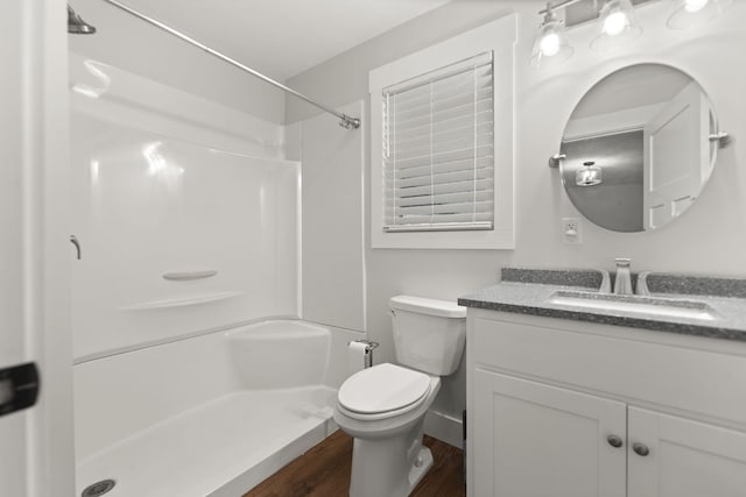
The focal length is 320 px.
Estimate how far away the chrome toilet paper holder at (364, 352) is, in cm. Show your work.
Edges: (348, 344), (379, 344)
Real size ≈ 17.9 cm
Apparent size = 379 - 348 = 31 px
Depth = focal length * real size / apparent size = 320 * 17.9 / 31 = 184.8 cm
